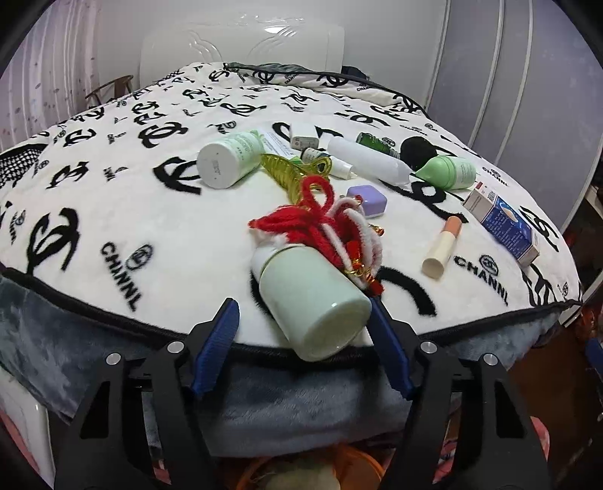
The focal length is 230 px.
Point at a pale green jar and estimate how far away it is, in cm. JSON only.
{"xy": [312, 297], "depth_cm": 9.5}
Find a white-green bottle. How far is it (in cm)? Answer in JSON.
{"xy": [230, 156], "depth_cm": 18.7}
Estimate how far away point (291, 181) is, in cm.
20.1
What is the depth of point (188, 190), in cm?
19.4
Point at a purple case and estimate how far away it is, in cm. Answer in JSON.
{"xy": [367, 201], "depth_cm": 19.3}
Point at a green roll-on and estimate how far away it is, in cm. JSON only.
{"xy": [448, 172], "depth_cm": 24.0}
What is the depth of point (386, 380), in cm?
11.1
